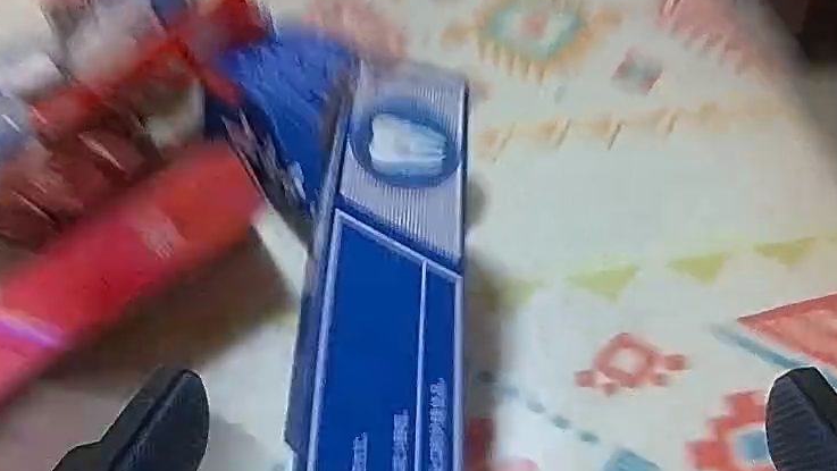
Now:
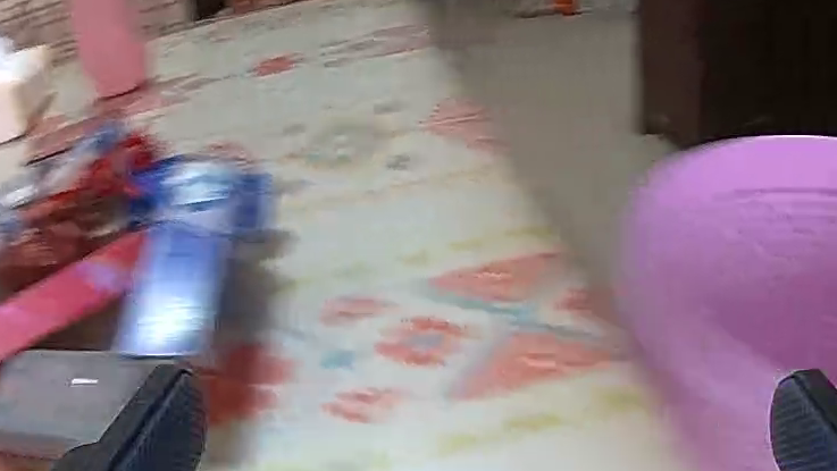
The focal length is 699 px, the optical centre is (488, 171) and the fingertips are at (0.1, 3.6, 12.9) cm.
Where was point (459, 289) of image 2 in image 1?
[787, 343]
